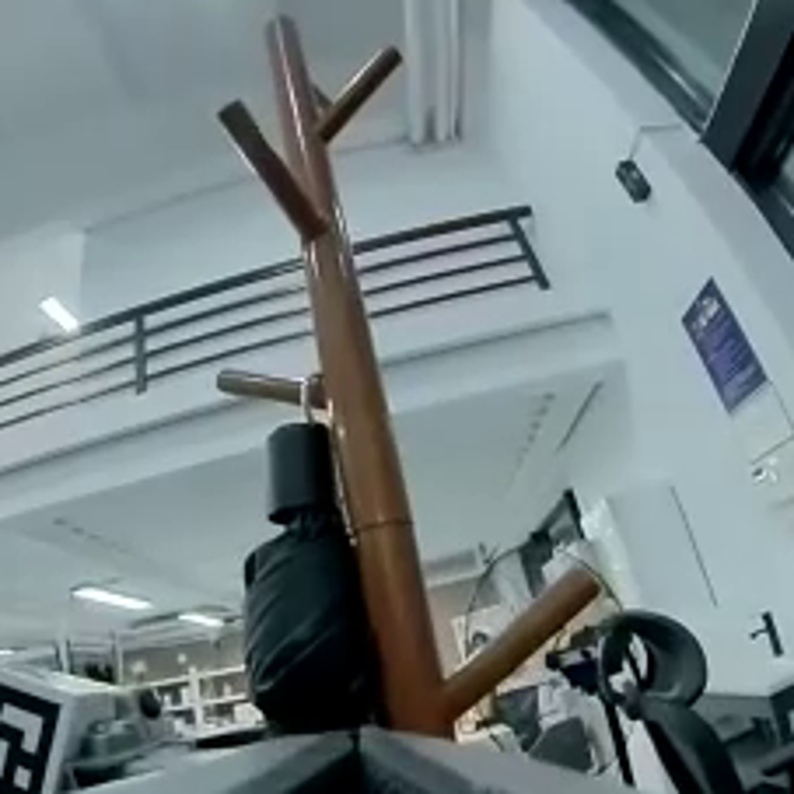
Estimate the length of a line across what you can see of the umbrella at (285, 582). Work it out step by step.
Physical size ~ 5.2 cm
Endpoints: (247, 590), (357, 569)
Size in the image = sqrt((357 - 247)**2 + (590 - 569)**2) = 112 px
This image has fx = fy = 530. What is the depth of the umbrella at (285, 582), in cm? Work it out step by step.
Depth = focal length * physical size / size in the image = 530 * 5.2 / 112 = 24.6 cm
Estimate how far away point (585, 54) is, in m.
1.975
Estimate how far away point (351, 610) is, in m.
0.235
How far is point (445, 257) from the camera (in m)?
3.074
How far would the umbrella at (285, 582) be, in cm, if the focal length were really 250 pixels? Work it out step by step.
Depth = focal length * physical size / size in the image = 250 * 5.2 / 112 = 11.6 cm
